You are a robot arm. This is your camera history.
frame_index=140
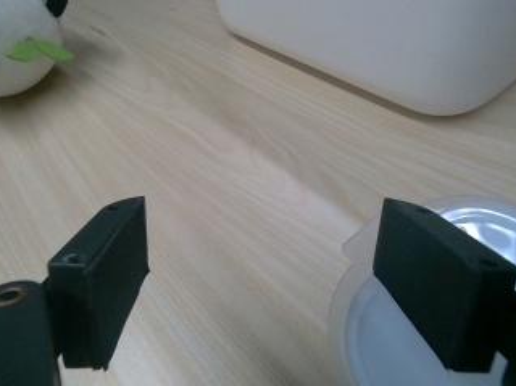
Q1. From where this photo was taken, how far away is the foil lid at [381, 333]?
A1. approximately 11 cm

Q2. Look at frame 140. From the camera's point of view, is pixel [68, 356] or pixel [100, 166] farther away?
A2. pixel [100, 166]

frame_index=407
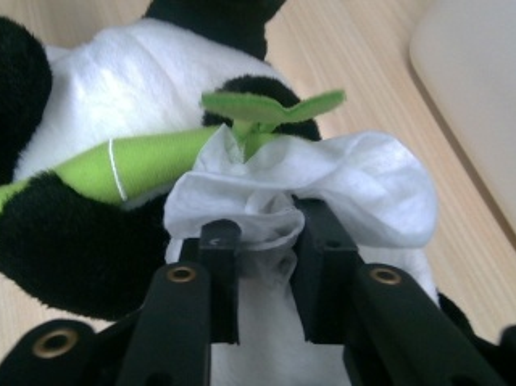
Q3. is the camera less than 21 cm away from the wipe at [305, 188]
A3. yes

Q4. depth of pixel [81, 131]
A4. approximately 11 cm

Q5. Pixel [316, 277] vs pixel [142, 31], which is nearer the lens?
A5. pixel [316, 277]

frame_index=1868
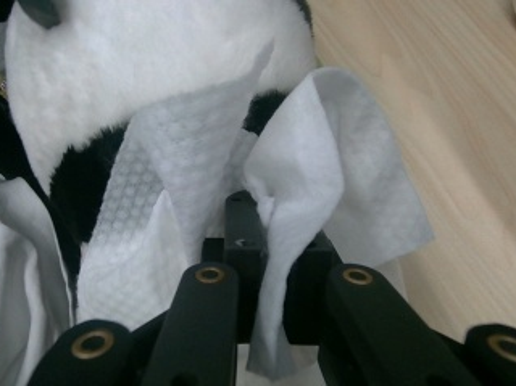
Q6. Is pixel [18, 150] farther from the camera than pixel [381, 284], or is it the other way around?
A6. pixel [18, 150]

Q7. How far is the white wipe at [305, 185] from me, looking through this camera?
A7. approximately 9 cm

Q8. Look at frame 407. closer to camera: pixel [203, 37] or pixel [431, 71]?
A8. pixel [203, 37]

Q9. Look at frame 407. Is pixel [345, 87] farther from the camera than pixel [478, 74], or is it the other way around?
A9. pixel [345, 87]

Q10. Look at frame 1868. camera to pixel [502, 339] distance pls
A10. approximately 6 cm

